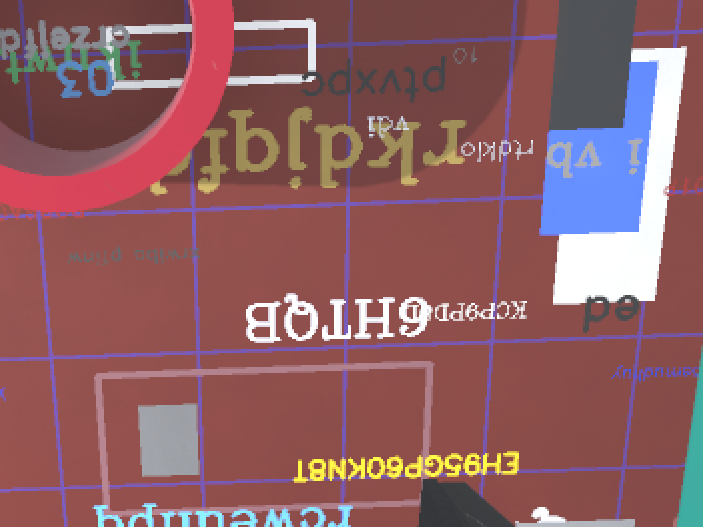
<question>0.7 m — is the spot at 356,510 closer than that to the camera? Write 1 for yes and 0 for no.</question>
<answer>1</answer>
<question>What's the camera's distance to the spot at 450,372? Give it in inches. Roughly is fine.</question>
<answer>approximately 12 in</answer>
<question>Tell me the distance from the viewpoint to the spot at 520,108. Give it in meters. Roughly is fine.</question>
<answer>approximately 0.28 m</answer>
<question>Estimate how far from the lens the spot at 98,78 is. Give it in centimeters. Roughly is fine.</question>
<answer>approximately 25 cm</answer>
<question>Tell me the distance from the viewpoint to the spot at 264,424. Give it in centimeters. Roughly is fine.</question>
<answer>approximately 29 cm</answer>
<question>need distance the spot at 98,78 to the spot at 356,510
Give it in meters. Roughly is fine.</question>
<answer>approximately 0.19 m</answer>
